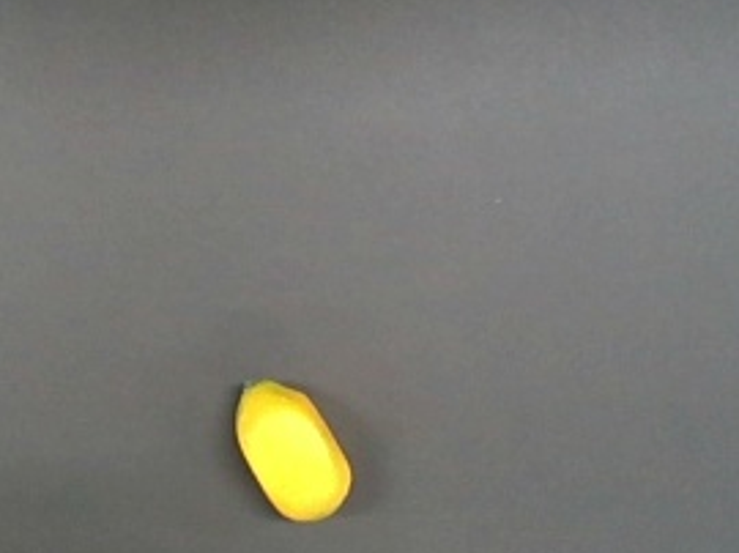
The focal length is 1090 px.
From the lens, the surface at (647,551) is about 63 cm away.
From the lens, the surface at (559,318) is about 62 cm away.
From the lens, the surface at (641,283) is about 62 cm away.
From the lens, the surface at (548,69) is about 60 cm away.
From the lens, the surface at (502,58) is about 60 cm away.
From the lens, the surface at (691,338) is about 62 cm away.
